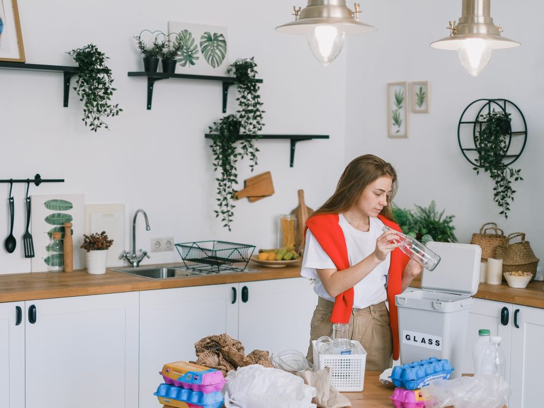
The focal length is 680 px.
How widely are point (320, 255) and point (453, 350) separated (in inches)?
24.6

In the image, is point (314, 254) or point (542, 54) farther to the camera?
point (542, 54)

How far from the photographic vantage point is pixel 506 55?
405 centimetres

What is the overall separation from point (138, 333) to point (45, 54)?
1657 millimetres

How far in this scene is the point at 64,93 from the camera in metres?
3.89

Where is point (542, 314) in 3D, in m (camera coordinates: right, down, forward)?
(1.33, 0.54, 3.38)

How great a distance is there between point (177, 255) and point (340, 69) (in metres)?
1.89

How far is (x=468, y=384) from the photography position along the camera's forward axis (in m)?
2.10

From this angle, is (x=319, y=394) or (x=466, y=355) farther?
(x=466, y=355)

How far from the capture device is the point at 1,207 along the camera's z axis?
3.76 m

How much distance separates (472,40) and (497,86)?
1.91 meters

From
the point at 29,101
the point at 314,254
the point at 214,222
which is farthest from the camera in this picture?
the point at 214,222

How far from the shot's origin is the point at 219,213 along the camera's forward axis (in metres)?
4.49

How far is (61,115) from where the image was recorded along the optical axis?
3.92 metres

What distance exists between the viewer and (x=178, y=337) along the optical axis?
3.77m

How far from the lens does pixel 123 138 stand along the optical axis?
13.6 ft

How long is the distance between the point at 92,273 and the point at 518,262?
239 cm

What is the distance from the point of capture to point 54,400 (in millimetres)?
3380

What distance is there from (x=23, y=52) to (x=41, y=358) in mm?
1637

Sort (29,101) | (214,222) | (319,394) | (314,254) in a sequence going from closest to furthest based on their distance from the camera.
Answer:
(319,394) → (314,254) → (29,101) → (214,222)

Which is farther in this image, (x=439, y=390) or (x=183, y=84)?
(x=183, y=84)

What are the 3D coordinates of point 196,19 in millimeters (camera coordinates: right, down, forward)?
(-485, -1191, 4374)

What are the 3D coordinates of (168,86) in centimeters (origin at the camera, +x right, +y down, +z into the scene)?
(-66, -75, 429)
